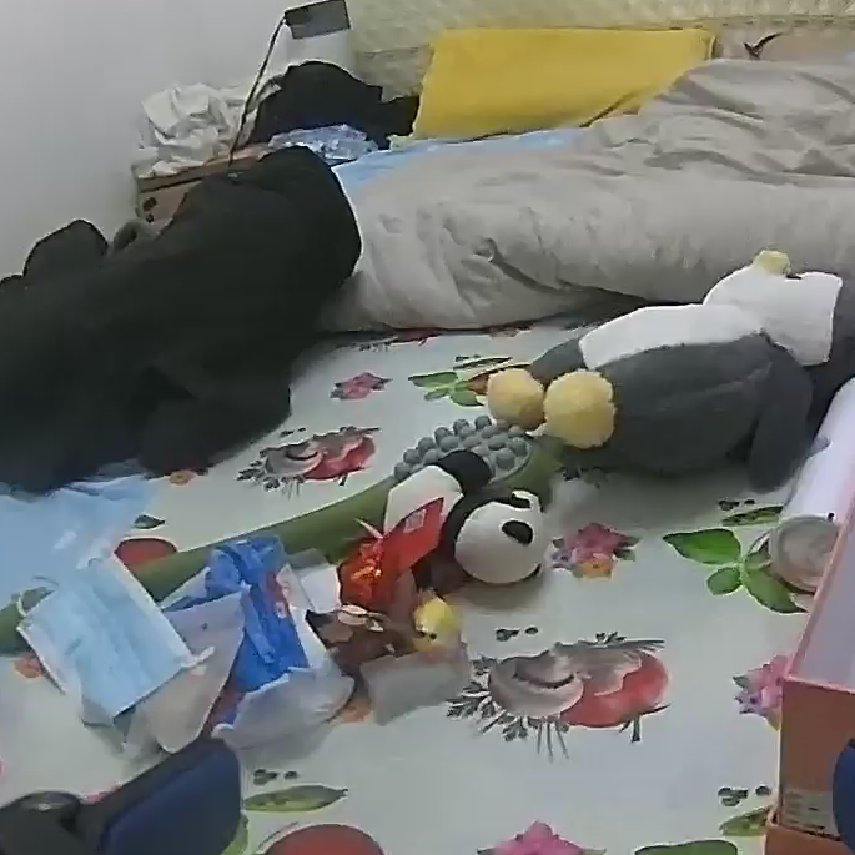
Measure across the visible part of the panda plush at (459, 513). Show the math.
Real span ≈ 9.5 cm
Endpoints: (428, 463), (504, 584)
Span in pixels = √((504 - 428)² + (584 - 463)²) = 143 px
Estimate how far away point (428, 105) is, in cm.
181.6
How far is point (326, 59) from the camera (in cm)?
206.7
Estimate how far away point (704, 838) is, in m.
0.413
